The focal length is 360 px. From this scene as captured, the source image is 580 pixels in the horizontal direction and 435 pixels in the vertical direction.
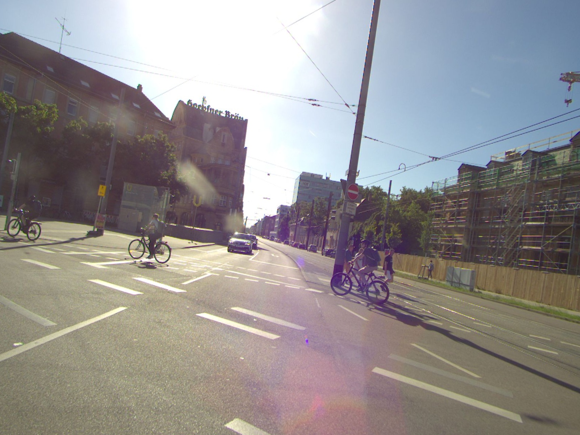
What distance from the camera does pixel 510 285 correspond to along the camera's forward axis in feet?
89.2

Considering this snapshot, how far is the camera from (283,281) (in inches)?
517

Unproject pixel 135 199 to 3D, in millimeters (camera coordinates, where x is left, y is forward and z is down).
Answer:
(13952, 31716, -1573)

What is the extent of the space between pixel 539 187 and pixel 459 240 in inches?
438

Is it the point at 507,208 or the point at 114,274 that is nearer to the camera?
the point at 114,274

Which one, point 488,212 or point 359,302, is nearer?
point 359,302

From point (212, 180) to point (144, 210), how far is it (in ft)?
103

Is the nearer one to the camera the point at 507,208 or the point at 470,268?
the point at 470,268

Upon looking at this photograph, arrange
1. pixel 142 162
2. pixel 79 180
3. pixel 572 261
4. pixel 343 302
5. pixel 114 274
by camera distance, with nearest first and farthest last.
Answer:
1. pixel 114 274
2. pixel 343 302
3. pixel 572 261
4. pixel 142 162
5. pixel 79 180

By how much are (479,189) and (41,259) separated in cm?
4201

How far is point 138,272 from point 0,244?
594 centimetres

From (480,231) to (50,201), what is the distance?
50.6 meters

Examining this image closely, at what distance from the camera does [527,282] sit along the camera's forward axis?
25778mm

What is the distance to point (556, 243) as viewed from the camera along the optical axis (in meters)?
31.3

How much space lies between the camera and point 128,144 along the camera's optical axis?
41.6 m

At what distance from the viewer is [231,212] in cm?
5314

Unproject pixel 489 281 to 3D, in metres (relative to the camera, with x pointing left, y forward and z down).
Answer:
(-16.12, 29.50, 4.98)

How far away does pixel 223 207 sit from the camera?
6182 centimetres

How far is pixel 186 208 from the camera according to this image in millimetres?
67473

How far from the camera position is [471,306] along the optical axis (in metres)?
15.8

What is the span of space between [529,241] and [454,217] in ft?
46.2

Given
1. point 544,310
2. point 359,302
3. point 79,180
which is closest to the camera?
point 359,302

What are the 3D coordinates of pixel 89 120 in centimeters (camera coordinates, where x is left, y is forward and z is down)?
(2599, 4575, -1210)
